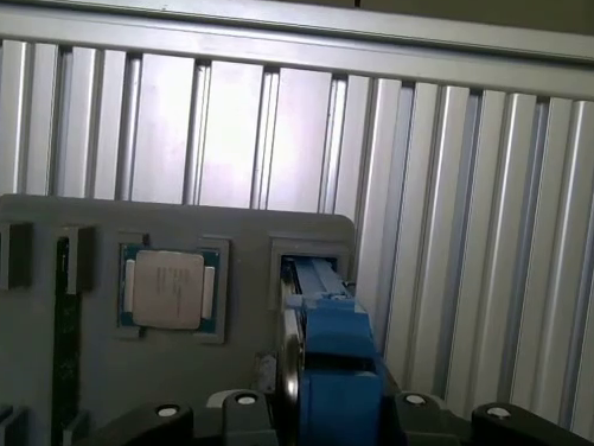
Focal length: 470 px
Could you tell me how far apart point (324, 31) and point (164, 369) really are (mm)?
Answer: ~211 mm
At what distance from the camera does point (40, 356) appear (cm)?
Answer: Approximately 25.7 cm.
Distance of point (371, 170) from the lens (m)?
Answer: It's roughly 0.271 m from the lens.
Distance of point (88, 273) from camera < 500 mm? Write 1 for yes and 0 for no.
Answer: 1
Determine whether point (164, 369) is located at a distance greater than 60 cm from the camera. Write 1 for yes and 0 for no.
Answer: 0
